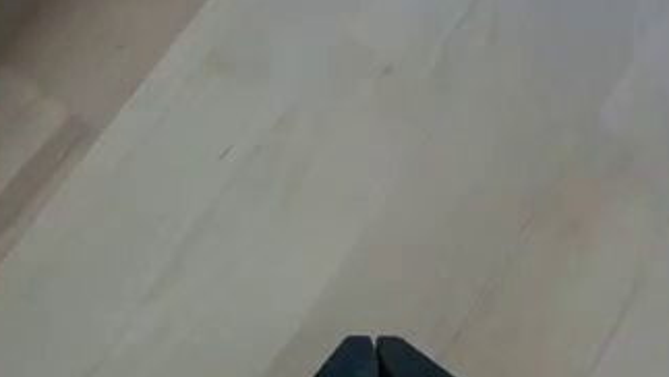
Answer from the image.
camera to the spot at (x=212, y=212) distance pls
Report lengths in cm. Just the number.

22.7

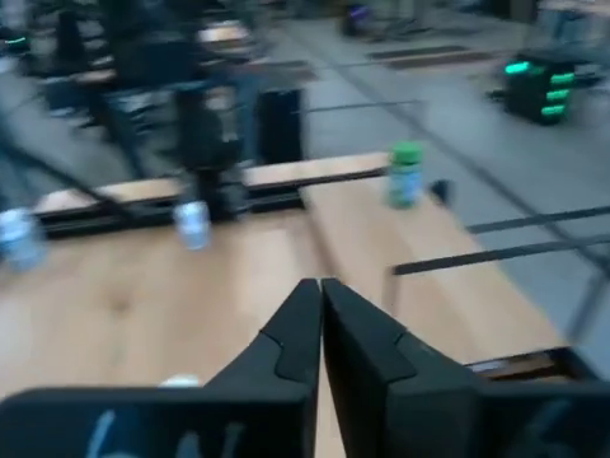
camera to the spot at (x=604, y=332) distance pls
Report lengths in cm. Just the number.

164.1

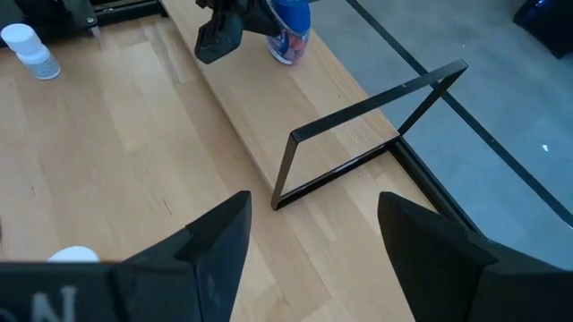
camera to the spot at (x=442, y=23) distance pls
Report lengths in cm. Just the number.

204.3

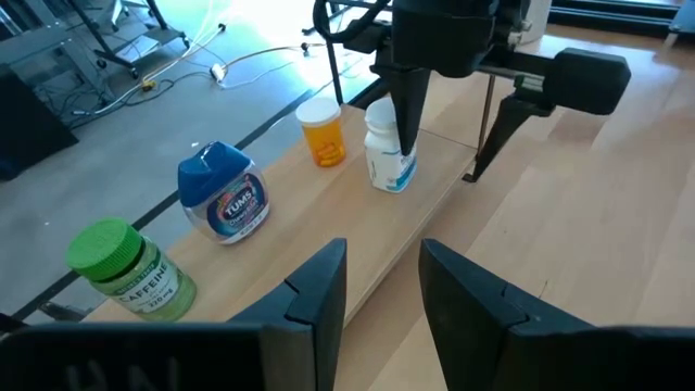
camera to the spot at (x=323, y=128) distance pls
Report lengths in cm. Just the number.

35.0

